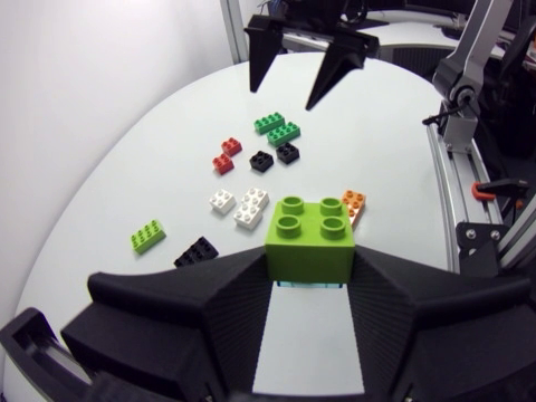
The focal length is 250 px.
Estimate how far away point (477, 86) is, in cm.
31.5
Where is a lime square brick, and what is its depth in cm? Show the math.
Location: (310, 238)
Edges: (266, 238), (353, 241)
Size in the image = √((353 − 266)² + (241 − 238)²) = 87 px
True size ≈ 3.1 cm
Distance = focal length × true size / size in the image = 250 × 3.1 / 87 = 8.9 cm
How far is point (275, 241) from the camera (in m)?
0.088
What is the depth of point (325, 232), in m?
0.089
